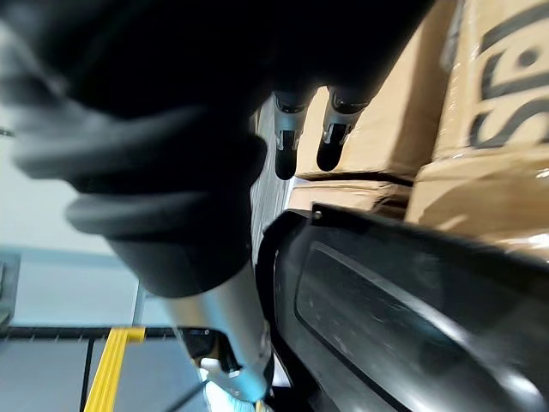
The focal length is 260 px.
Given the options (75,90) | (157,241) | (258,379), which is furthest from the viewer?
(258,379)

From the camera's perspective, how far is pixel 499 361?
0.12 meters

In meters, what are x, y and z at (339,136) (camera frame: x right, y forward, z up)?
(0.041, 0.148, 0.045)

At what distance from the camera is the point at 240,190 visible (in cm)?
6.8

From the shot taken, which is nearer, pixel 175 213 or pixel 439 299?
pixel 175 213

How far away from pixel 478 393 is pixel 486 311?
0.137ft

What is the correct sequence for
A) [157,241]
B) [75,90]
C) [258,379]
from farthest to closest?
[258,379], [157,241], [75,90]

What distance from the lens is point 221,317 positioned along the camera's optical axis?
0.09m

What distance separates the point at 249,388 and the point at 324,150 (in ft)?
0.45

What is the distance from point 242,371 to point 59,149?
106mm

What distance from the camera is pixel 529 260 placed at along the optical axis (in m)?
0.12

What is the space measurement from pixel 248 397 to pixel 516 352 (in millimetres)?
127

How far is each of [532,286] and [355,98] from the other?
120 millimetres

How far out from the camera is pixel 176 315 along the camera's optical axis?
0.09m

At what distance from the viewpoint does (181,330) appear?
0.302ft

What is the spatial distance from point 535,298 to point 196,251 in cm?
15.2

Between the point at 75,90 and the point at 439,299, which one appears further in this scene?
the point at 439,299

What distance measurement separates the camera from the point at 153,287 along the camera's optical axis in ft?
0.25

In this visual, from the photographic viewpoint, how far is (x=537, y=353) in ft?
0.37

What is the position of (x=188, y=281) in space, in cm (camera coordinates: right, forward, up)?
(-2.3, 7.6, -1.9)

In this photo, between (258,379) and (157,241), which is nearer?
(157,241)

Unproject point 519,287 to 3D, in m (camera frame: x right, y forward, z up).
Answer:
(0.122, 0.124, -0.035)

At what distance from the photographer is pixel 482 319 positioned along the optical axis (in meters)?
0.14
